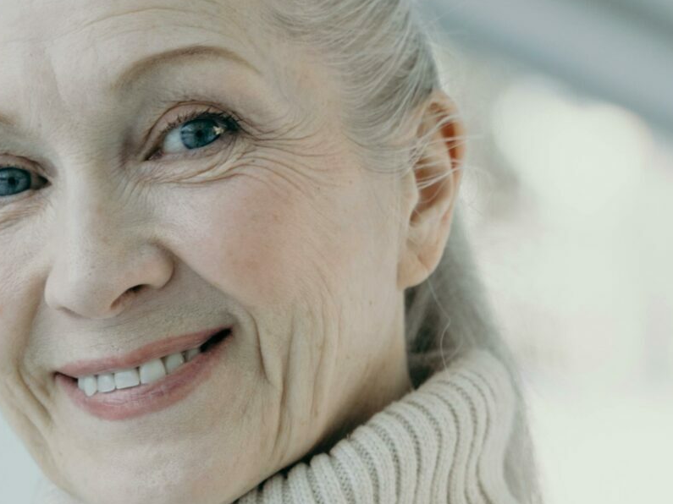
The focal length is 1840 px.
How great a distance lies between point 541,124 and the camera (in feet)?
21.9

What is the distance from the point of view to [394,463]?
36.7 inches

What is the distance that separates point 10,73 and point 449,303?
0.34 metres

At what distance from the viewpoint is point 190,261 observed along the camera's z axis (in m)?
0.86

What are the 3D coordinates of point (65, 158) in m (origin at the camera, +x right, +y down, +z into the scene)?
(-0.13, -0.04, 0.86)

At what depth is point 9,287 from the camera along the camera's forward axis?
896mm

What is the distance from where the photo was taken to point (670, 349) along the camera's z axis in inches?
296

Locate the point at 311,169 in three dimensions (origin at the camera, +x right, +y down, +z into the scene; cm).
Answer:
(-1, -4, 90)

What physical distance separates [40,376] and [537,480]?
0.38m

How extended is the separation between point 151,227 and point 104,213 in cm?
2

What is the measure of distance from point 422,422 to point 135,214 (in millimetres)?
194

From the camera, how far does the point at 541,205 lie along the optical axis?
665 centimetres

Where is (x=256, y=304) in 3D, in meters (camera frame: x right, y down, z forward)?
(-0.04, 0.02, 0.87)

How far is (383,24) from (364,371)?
0.60 feet

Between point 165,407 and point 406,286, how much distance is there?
18 centimetres

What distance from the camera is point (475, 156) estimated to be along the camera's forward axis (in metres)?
1.23

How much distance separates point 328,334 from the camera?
90 centimetres

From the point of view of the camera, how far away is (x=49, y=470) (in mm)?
964
